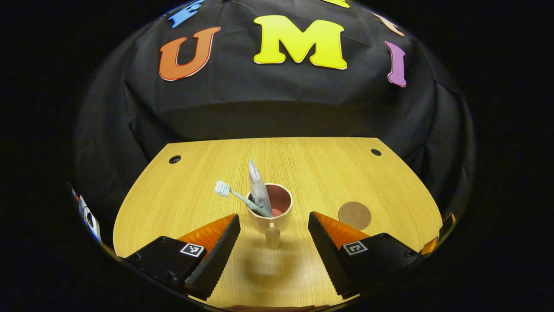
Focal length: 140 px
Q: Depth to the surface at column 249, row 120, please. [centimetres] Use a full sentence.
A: Measured from the camera, the surface at column 249, row 120 is 51.6 cm away.
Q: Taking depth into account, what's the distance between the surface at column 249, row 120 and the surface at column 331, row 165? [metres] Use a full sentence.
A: The distance of the surface at column 249, row 120 from the surface at column 331, row 165 is about 0.355 m.
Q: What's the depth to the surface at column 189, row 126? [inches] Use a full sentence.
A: The surface at column 189, row 126 lies at roughly 19.8 in from the camera.
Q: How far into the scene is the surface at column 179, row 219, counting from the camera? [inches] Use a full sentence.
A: The surface at column 179, row 219 has a depth from the camera of 9.8 in.
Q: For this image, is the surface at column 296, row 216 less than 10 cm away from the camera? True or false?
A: False.
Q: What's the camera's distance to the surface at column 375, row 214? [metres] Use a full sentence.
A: The distance between the lens and the surface at column 375, row 214 is 0.266 m.
